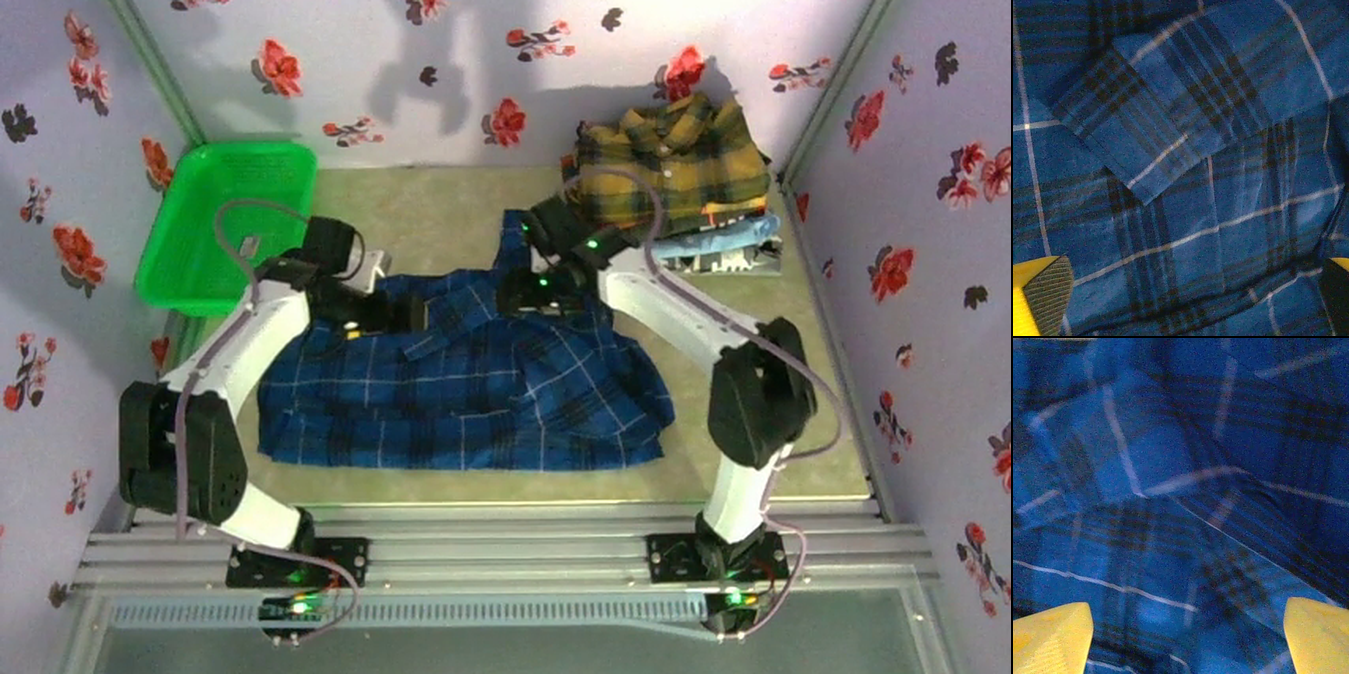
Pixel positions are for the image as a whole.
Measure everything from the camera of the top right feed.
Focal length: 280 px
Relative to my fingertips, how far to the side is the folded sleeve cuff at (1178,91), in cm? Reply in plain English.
The lateral move that lines the hand up with the folded sleeve cuff at (1178,91) is 1.3cm left.
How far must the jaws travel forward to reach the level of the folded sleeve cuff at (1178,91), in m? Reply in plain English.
The remaining forward travel before the fingers are even with the folded sleeve cuff at (1178,91) is 0.123m.
